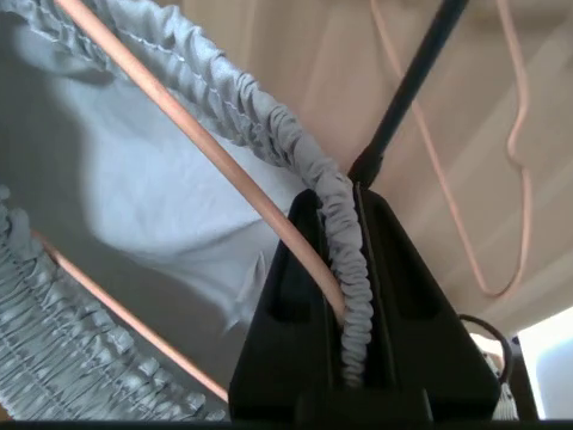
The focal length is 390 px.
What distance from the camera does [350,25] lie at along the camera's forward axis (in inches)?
20.11

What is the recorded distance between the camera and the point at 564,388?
0.97 meters

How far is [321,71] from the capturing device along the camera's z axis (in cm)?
56.7

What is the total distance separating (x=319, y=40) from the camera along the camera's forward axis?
0.53 m

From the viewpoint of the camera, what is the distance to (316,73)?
0.57 m

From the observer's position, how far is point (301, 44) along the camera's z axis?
54.0 cm

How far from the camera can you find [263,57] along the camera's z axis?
564 mm

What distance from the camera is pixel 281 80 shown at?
23.36 inches
